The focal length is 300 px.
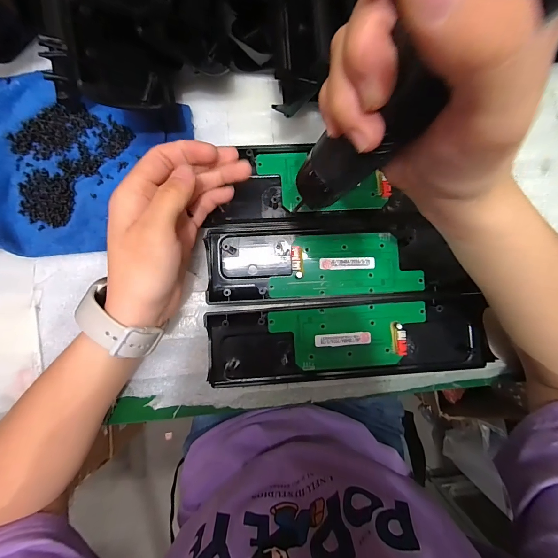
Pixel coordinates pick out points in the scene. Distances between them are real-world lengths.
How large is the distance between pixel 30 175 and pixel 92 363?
196 mm

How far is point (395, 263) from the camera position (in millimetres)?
274

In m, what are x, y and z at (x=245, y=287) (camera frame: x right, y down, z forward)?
(-0.031, 0.008, 0.277)

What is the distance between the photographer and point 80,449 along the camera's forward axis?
0.802 ft

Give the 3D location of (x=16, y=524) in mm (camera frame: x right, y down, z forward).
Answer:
(-195, 183, 227)

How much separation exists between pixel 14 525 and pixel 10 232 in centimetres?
23.2

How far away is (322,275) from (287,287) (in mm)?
33

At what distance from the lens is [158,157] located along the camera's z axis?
8.22 inches

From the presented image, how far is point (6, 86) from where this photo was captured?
0.274 meters

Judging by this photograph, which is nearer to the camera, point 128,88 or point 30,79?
point 128,88

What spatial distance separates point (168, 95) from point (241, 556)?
36.8 cm

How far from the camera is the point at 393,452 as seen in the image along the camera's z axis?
0.397 meters

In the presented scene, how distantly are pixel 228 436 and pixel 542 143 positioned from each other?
47.3 cm

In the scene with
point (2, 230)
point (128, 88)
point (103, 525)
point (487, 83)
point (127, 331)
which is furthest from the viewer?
point (103, 525)

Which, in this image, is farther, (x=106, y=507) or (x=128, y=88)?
(x=106, y=507)

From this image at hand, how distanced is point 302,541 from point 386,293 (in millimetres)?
207

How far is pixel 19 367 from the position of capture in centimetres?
27.2

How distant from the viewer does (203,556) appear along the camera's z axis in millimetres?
218

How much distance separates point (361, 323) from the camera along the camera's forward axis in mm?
269

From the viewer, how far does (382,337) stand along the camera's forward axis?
270 millimetres

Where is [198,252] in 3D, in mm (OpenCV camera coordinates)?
(-75, -24, 284)

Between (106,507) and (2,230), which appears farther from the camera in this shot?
(106,507)

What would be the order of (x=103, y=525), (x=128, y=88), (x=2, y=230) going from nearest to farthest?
(x=128, y=88), (x=2, y=230), (x=103, y=525)
